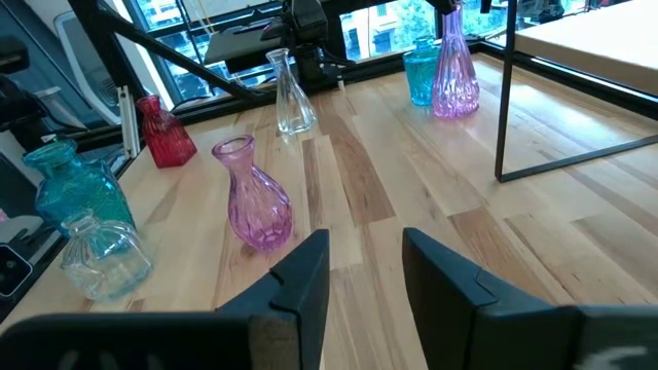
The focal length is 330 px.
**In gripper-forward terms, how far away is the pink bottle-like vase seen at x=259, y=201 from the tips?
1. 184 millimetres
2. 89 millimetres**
1

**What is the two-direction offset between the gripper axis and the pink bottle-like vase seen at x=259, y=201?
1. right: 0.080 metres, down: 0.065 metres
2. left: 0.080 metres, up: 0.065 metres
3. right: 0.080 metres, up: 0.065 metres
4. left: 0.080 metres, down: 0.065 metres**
4

